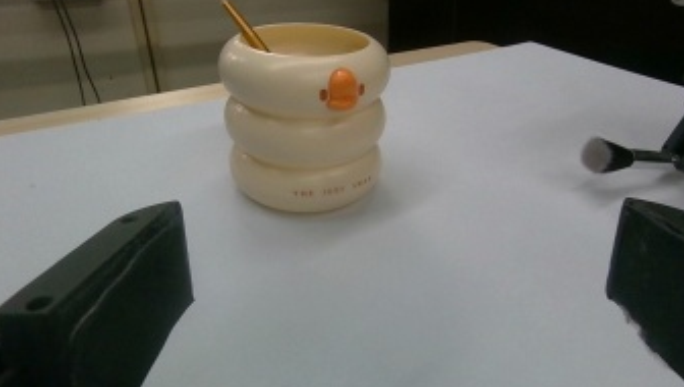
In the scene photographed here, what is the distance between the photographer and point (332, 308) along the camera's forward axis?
0.720 ft

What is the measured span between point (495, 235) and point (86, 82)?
4.560ft

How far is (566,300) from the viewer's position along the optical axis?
227 millimetres

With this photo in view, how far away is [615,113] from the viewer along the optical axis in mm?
443

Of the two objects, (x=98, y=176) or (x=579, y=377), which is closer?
(x=579, y=377)

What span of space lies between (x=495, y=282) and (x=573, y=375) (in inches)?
2.35

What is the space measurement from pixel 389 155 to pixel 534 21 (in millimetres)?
1115

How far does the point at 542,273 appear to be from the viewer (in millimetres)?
244

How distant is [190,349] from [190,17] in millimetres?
1456

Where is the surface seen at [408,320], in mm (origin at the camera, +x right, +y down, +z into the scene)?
(32, 62, 214)

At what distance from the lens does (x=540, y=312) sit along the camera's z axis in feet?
0.72

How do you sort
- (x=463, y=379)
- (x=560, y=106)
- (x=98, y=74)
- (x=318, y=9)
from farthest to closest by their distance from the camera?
(x=318, y=9) → (x=98, y=74) → (x=560, y=106) → (x=463, y=379)

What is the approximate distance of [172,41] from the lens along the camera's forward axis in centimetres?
143.4

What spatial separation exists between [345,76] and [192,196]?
135 mm

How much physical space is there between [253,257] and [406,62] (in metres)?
0.46

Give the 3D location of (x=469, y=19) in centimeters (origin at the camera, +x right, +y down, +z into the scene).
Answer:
(42.9, -58.7, 146.5)

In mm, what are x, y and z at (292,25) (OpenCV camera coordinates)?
(-33, -113, 297)

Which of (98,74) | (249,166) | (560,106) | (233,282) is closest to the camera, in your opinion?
(233,282)

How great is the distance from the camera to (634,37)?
0.99 m

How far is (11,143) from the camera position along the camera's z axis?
347 mm

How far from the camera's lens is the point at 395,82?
49.8cm

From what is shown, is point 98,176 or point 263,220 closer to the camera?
point 263,220

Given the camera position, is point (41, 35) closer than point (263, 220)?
No
